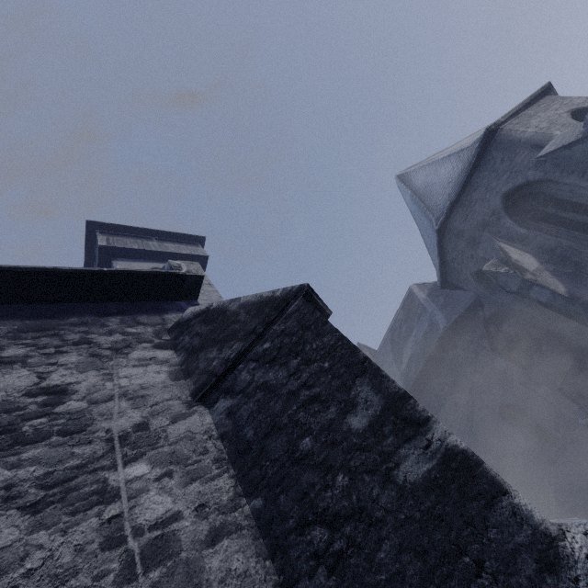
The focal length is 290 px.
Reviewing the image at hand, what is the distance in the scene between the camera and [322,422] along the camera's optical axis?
2355mm

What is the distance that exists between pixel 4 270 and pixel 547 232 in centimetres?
1047

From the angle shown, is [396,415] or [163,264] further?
[163,264]

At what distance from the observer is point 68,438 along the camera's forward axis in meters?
2.42

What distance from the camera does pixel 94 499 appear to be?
2113mm

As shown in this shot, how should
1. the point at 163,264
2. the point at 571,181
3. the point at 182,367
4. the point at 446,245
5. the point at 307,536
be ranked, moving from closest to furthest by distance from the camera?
the point at 307,536 < the point at 182,367 < the point at 571,181 < the point at 446,245 < the point at 163,264

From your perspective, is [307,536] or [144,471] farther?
[144,471]

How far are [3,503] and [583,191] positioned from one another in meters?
10.7

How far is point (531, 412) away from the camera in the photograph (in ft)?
36.0

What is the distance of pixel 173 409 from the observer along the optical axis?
296cm

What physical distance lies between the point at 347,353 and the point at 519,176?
832 centimetres

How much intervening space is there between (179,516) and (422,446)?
1.82m

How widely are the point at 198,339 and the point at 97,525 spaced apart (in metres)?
1.87

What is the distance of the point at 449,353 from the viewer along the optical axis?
1330 cm

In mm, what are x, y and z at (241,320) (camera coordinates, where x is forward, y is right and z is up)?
(3352, -602, -298)

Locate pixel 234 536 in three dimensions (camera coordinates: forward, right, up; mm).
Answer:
(2170, -437, -1787)

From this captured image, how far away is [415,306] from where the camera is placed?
55.7 ft

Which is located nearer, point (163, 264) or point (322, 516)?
point (322, 516)

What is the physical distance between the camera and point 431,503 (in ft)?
5.92

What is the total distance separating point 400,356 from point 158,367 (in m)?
15.7

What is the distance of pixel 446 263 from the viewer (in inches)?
399

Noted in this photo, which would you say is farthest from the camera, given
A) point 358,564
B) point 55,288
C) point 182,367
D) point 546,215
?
point 546,215

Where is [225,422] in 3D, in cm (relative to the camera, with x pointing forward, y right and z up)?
(288, -67, -126)
